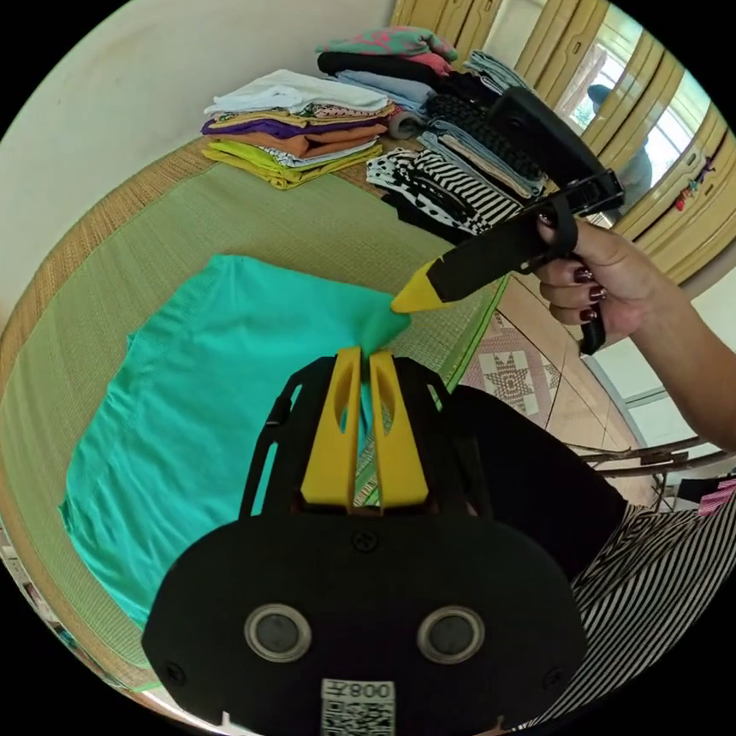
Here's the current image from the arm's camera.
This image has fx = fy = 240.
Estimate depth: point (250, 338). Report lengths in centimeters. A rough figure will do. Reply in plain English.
Along the camera's viewing axis, point (250, 338) is 29 cm out.
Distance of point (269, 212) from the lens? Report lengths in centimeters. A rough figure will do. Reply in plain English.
Measured from the camera, point (269, 212) is 40 cm away.
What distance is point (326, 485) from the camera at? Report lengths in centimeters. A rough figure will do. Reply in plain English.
Looking through the camera, point (326, 485) is about 7 cm away.
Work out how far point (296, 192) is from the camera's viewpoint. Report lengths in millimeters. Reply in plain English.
Point (296, 192) has a depth from the camera of 432 mm.
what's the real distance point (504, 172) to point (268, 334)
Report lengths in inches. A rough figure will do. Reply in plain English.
Straight-line distance, point (504, 172) to point (268, 334): 33 in.
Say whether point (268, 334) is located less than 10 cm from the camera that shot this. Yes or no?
no
